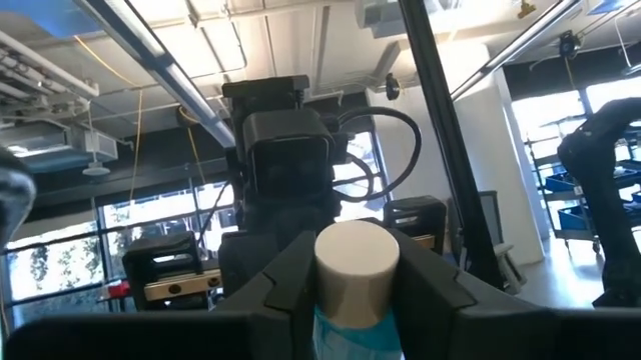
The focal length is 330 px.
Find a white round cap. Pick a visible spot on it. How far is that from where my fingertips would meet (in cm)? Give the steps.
Where the fingertips would meet: pixel (352, 239), depth ~ 11.0 cm
White round cap: pixel (357, 246), depth ~ 8.8 cm
Ahead = object depth - fingertip depth = 8.8 - 11.0 = -2.2 cm
Right of the fingertips ~ -0.1 cm
Down from the fingertips ~ -0.2 cm
Straight-line distance = sqrt(ahead**2 + right**2 + down**2) = sqrt((-2.2)**2 + (-0.1)**2 + (-0.2)**2) = 2.2 cm
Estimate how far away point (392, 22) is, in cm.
302.8
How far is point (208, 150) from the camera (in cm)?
464.2
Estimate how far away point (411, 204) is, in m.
0.200
